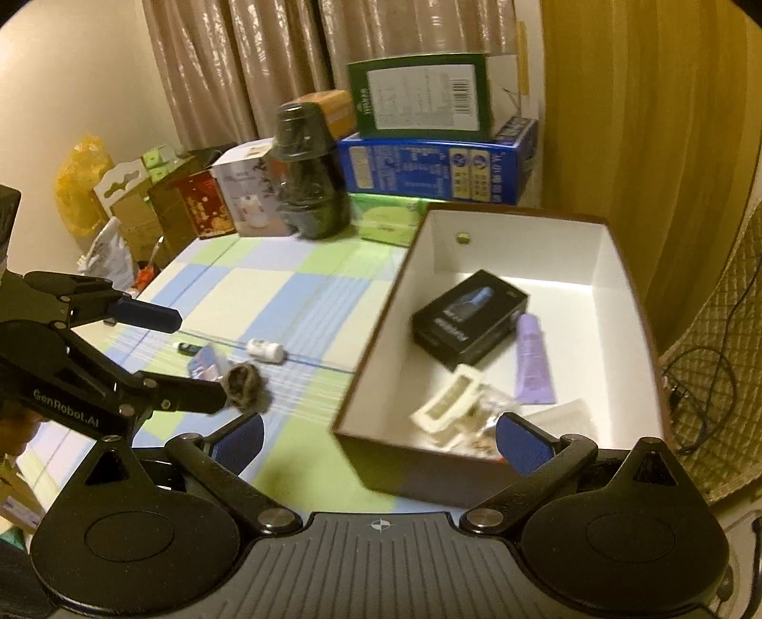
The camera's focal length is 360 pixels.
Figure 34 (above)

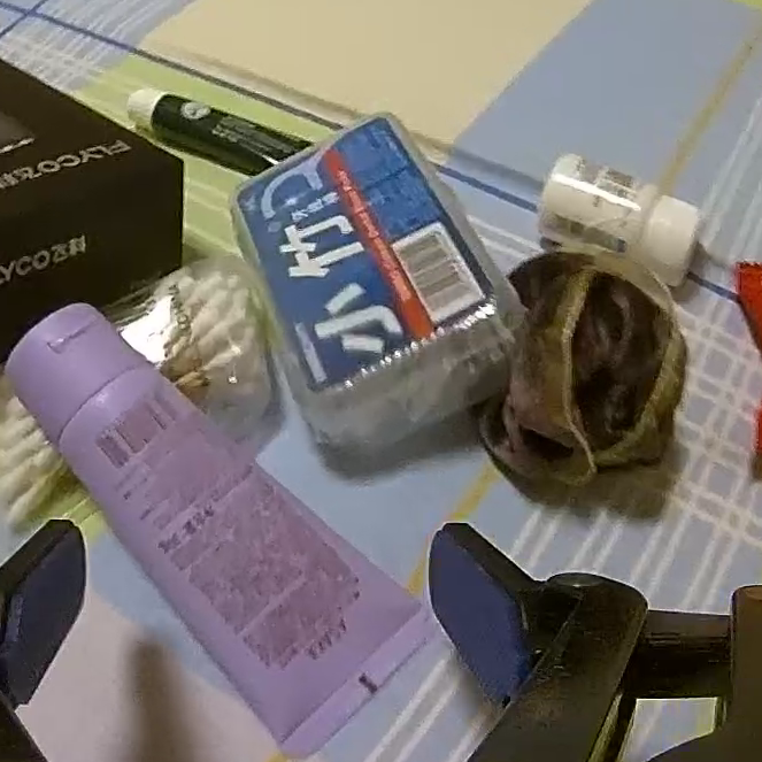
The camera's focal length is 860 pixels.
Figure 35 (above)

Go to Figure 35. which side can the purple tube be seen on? left
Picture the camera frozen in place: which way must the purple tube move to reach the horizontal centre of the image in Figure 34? left
